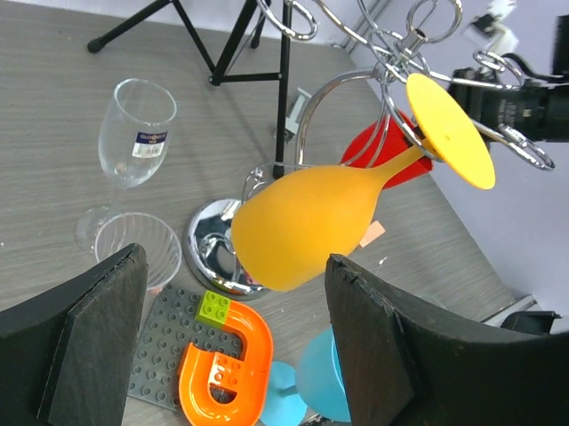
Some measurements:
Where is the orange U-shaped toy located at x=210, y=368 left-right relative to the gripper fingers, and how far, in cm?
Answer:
Left: 3.3 centimeters
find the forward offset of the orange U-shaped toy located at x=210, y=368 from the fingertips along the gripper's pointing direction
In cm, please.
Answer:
About 5.2 centimeters
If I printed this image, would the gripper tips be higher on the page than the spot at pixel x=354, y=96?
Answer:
No
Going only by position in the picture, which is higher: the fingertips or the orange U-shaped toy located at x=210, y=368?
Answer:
The fingertips
